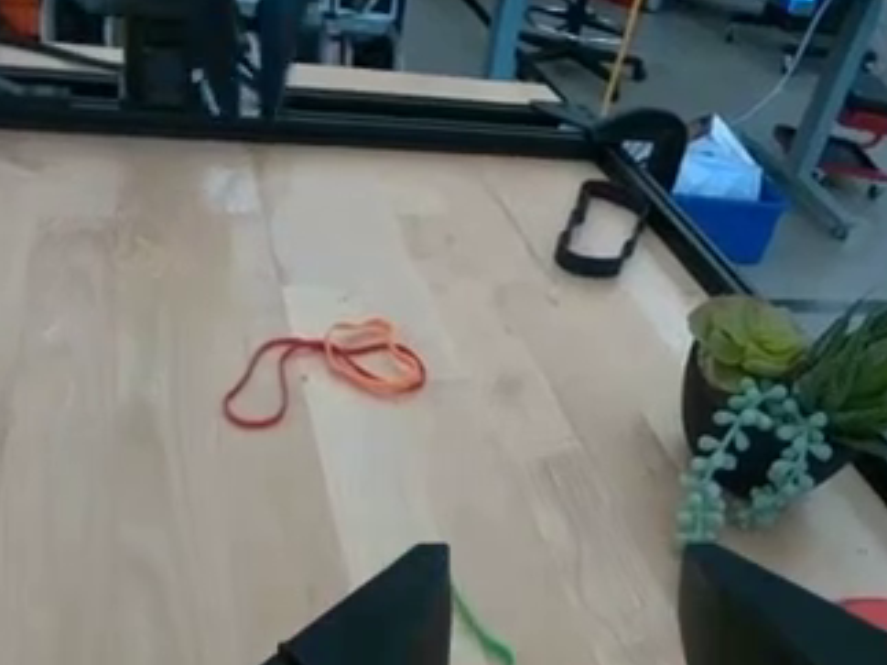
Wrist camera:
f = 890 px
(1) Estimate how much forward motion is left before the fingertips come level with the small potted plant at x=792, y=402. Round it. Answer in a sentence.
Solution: The axial distance from the jaws to the small potted plant at x=792, y=402 is 30 cm.
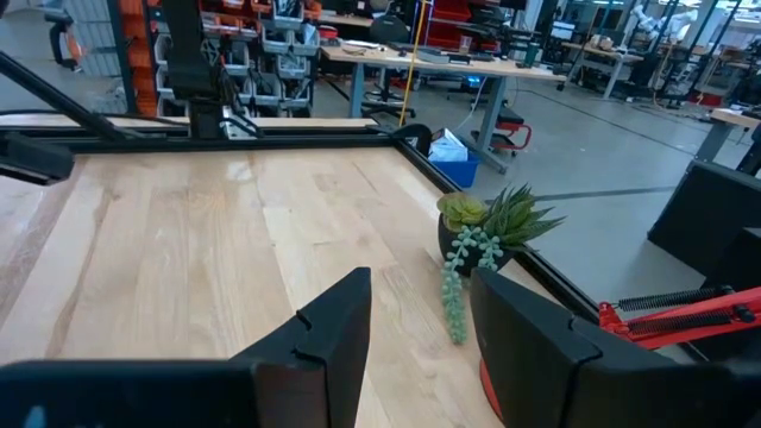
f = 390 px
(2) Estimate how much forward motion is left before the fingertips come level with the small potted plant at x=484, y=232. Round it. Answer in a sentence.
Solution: The axial distance from the jaws to the small potted plant at x=484, y=232 is 30 cm.
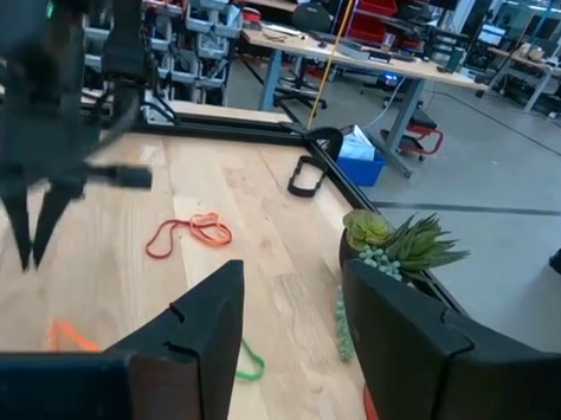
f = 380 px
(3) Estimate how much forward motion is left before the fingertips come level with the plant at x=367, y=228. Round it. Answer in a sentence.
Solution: The axial distance from the jaws to the plant at x=367, y=228 is 32 cm.
